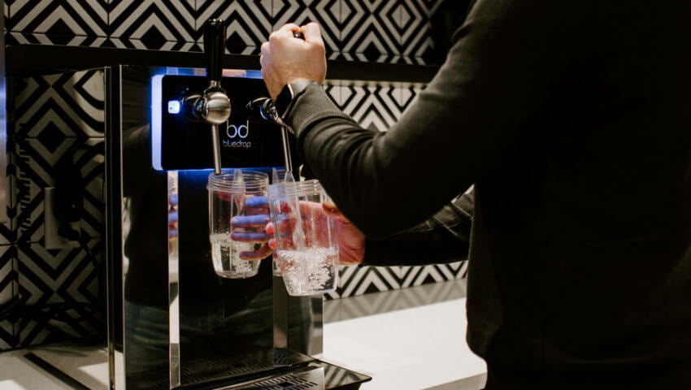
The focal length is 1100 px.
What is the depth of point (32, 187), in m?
1.841
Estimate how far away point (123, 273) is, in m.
1.498
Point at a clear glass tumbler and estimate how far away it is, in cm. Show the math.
Location: (304, 237)
Edge pixels: (293, 183), (315, 294)
Span in the image = √((315 − 293)² + (294 − 183)²) = 113 px
Real span ≈ 14.8 cm
Depth = focal length × real span / span in the image = 1100 × 14.8 / 113 = 144.1 cm
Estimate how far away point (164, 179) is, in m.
1.519
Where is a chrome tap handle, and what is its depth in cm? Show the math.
Location: (214, 92)
Edge pixels: (214, 19), (215, 173)
Span in the image = √((215 − 214)² + (173 − 19)²) = 154 px
Real span ≈ 20.5 cm
Depth = focal length × real span / span in the image = 1100 × 20.5 / 154 = 146.4 cm
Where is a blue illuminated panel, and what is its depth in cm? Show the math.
Location: (195, 134)
Edge pixels: (151, 113), (280, 137)
Span in the image = √((280 − 151)² + (137 − 113)²) = 131 px
Real span ≈ 18.2 cm
Depth = focal length × real span / span in the image = 1100 × 18.2 / 131 = 152.8 cm
